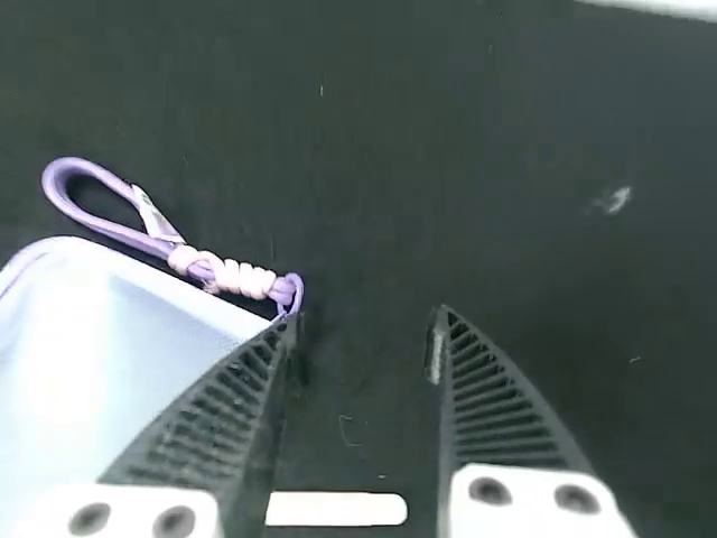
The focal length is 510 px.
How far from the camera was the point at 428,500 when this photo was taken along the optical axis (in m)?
0.224

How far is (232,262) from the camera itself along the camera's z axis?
26.2 centimetres

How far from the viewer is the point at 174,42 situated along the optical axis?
0.328 meters

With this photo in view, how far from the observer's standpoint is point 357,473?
0.746 feet

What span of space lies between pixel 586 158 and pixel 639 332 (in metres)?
0.106

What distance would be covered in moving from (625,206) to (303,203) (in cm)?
18.3

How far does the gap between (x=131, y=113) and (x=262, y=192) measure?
97 millimetres

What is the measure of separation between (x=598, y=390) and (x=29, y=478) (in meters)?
0.263

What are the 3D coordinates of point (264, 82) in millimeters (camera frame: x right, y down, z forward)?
(-54, -112, 317)

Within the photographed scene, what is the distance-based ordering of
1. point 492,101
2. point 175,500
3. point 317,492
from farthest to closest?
point 492,101
point 317,492
point 175,500

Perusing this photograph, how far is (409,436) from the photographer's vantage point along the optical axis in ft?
0.769

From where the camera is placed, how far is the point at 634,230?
28.4cm

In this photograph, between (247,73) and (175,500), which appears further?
(247,73)

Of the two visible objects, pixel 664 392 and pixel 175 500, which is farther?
pixel 664 392

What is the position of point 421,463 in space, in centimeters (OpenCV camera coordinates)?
(3.1, 9.0, 23.0)

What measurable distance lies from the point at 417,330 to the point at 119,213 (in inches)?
6.72

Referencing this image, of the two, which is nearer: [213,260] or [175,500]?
[175,500]

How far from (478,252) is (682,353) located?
0.111 metres

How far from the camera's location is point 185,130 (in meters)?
0.300

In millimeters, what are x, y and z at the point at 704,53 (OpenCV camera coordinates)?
(238, -142, 343)

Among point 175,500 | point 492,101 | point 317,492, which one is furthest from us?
point 492,101

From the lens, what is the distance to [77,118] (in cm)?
30.1

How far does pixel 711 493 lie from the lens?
0.229 m
